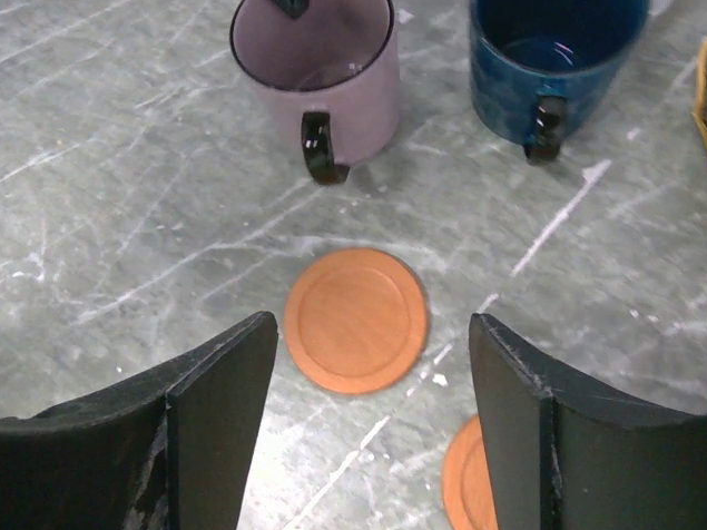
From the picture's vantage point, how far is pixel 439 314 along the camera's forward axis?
0.296m

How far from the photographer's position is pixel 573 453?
0.067 m

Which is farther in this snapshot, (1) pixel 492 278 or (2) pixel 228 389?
(1) pixel 492 278

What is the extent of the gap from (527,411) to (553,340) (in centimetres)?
21.7

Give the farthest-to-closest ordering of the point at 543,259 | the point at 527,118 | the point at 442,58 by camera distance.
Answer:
the point at 442,58 → the point at 543,259 → the point at 527,118

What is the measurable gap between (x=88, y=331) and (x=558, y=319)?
12.09 inches

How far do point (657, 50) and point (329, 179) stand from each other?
0.243 m

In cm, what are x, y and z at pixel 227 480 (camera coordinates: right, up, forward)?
(-2.8, -4.8, 11.0)

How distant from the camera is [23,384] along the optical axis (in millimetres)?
339

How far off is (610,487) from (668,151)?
30.6cm

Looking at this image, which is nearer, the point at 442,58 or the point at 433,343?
the point at 433,343

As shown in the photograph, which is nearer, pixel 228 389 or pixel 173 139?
pixel 228 389

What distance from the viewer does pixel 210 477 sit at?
0.327 feet

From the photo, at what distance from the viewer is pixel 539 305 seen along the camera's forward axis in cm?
28.5

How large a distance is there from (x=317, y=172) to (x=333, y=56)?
113mm

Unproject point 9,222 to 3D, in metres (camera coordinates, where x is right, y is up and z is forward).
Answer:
(-0.252, 0.032, 0.372)

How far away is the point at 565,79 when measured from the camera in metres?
0.228

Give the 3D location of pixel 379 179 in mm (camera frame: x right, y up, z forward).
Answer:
(18, 57, 324)

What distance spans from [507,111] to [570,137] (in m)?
0.061

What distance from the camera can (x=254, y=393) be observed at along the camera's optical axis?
13.0 centimetres

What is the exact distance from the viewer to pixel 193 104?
366 millimetres

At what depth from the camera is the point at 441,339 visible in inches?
11.51

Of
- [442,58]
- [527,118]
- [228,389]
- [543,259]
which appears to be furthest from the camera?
[442,58]
